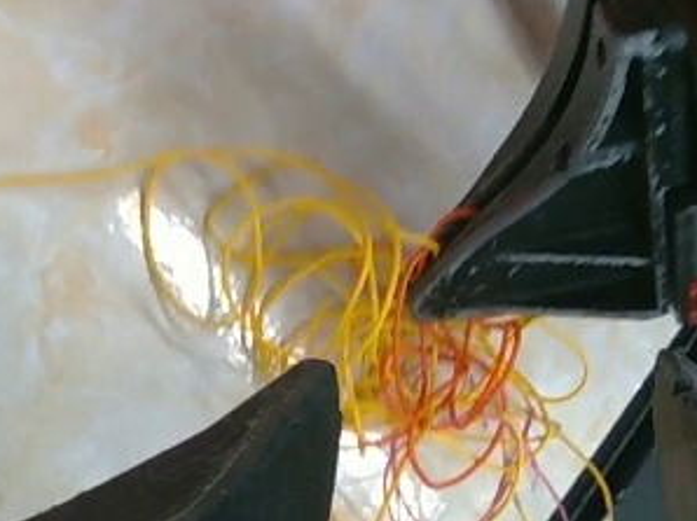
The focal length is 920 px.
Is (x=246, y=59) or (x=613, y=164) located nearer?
(x=613, y=164)

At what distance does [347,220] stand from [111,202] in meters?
0.08

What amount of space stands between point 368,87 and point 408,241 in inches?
2.33

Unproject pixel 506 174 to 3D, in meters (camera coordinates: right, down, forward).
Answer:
(0.047, -0.025, 0.266)

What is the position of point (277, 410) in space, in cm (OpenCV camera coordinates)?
(-0.9, 1.9, 12.0)

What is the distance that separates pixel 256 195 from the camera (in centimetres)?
31.2

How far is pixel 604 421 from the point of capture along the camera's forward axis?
361mm

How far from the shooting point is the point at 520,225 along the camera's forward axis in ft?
0.85

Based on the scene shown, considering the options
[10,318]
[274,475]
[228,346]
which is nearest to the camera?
[274,475]

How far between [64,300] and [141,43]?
8.6 centimetres

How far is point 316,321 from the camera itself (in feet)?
1.03

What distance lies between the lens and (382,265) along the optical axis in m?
0.33

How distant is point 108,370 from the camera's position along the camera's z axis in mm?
282

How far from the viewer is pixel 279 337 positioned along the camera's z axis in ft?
1.01

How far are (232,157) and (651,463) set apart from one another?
0.21 metres

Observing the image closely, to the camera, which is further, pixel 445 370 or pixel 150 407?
pixel 445 370

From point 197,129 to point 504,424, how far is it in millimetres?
149

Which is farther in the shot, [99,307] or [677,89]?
[99,307]

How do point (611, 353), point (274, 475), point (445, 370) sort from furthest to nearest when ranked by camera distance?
point (611, 353), point (445, 370), point (274, 475)

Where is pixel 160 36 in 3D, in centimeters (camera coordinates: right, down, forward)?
(-6.0, -7.3, 30.7)

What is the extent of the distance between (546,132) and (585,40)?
1.18 inches

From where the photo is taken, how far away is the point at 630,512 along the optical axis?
1.166ft

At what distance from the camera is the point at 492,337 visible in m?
0.33
